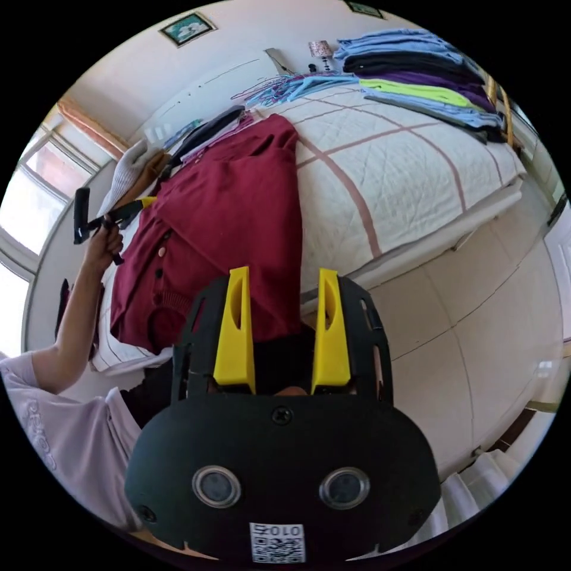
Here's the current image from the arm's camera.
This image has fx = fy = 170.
- Let me know the depth of pixel (181, 194). Give it in centimeters.
- about 27.2 centimeters
- Let me know the depth of pixel (294, 206). Give it in centimeters.
- about 18.3 centimeters
- Let me know the depth of pixel (397, 241). Give it in centimeters.
- about 19.8 centimeters
- Let me know the depth of pixel (408, 308). Give it in centimeters.
- about 60.9 centimeters
- Let me know the depth of pixel (390, 288). Give it in centimeters.
- about 67.5 centimeters
- Let me know the depth of pixel (167, 223). Give it in centimeters.
- about 25.3 centimeters
